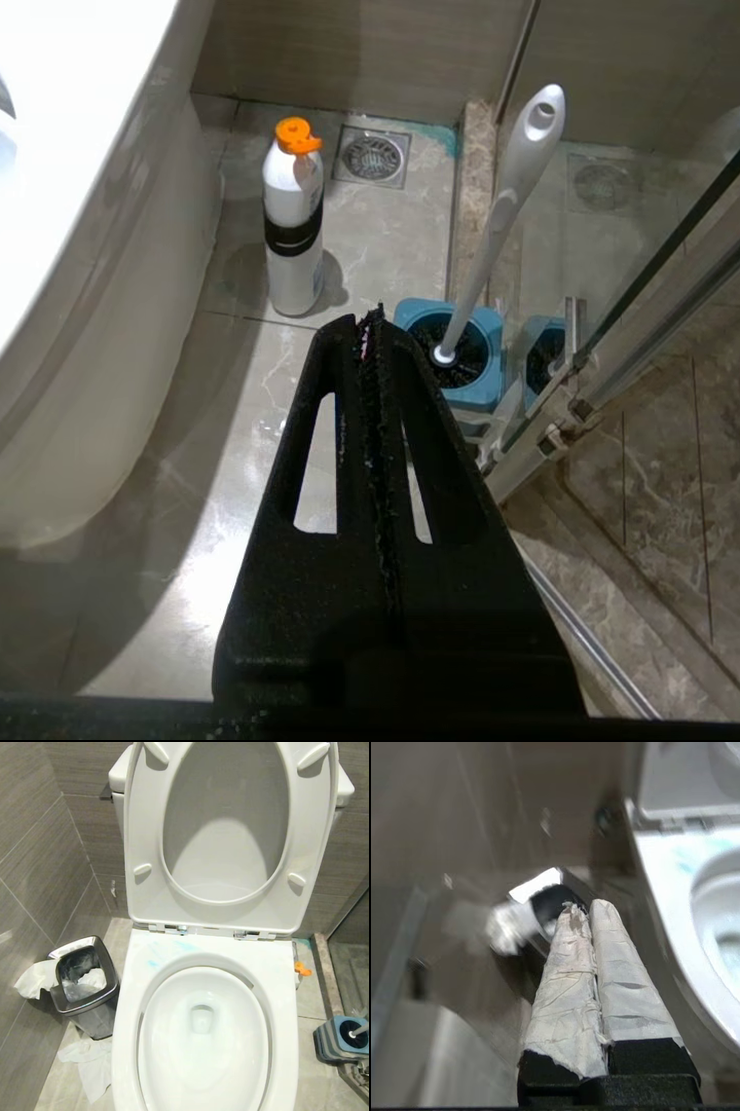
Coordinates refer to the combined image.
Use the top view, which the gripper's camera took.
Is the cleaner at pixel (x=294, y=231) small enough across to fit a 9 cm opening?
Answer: Yep
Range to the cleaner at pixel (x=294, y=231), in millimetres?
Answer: 650 mm
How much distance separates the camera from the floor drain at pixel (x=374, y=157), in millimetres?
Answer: 905 mm
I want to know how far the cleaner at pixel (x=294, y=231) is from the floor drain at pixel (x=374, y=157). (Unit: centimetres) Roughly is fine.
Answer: 32 cm
